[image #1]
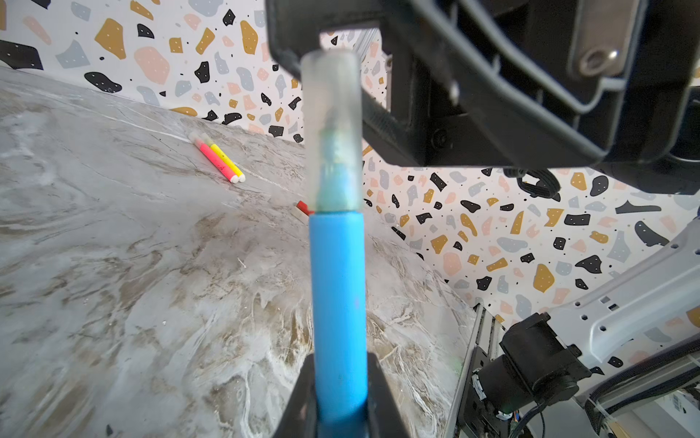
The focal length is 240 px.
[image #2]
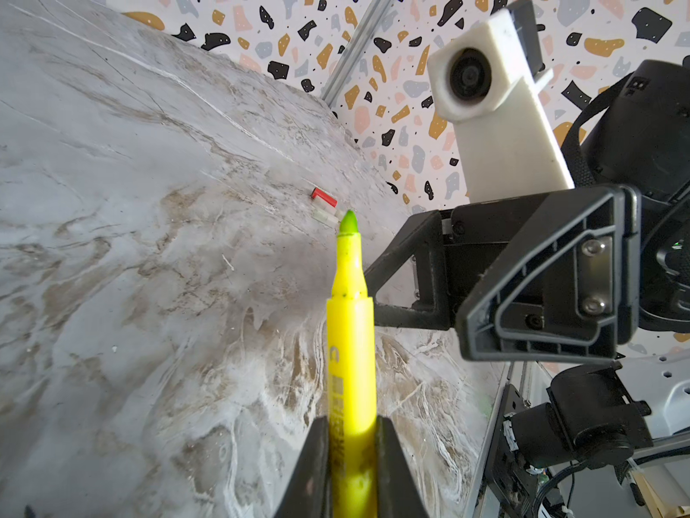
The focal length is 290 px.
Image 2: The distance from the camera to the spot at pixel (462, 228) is 161 mm.
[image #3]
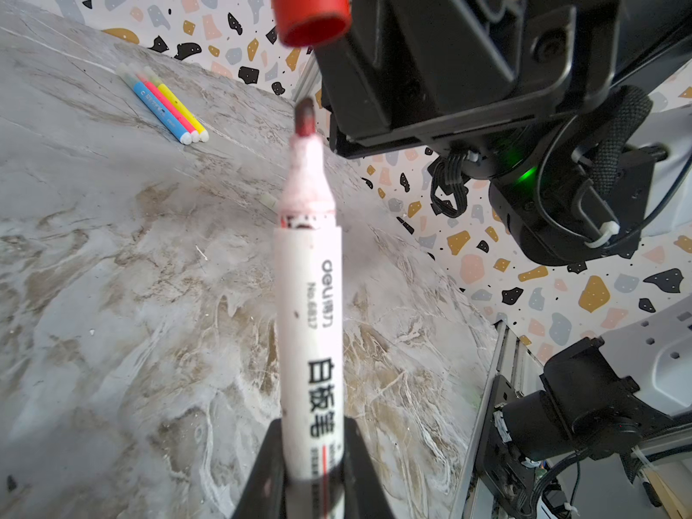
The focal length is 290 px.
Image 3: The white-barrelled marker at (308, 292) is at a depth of 61 mm.
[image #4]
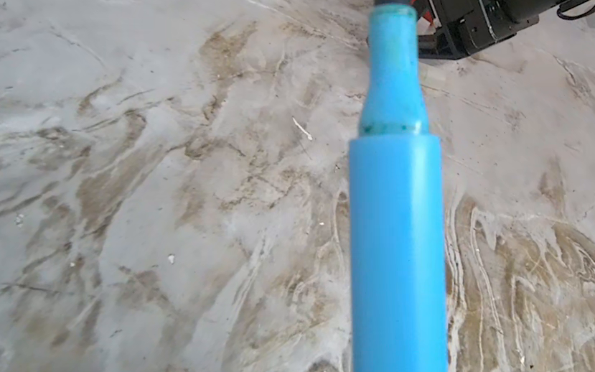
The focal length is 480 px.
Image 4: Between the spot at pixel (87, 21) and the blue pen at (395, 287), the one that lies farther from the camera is the spot at pixel (87, 21).
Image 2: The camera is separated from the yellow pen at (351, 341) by 85 mm.
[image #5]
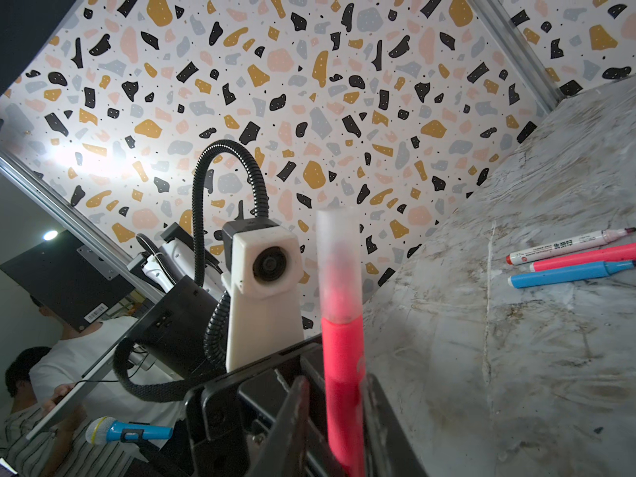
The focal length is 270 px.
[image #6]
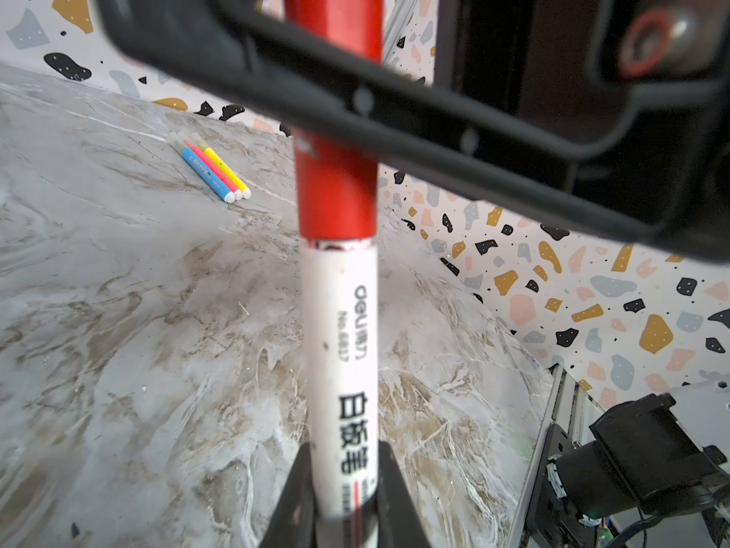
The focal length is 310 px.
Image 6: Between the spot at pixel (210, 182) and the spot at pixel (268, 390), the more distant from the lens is the spot at pixel (210, 182).
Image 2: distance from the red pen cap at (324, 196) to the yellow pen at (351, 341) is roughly 373 mm
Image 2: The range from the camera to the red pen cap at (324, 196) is 441 mm.
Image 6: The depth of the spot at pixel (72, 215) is 269 mm.
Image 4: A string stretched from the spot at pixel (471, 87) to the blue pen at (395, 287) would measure 367 mm.
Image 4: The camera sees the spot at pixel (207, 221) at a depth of 253 mm.
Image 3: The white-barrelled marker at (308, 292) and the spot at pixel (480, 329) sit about 575 mm from each other.
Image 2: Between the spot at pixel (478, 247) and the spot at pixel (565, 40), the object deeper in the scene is the spot at pixel (565, 40).
